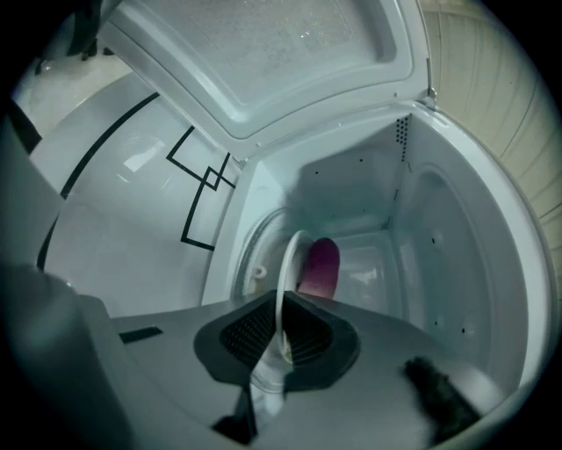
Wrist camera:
What distance separates the turntable located at <254, 255> from the camera? 11.8 cm
Camera distance of the point at <389, 136>? 10.7 cm
What depth would a depth sensor at the camera report for the point at <171, 173>? 10.3 cm
30 cm: is the point at <297, 222> farther than that from the camera? Answer yes or no. no
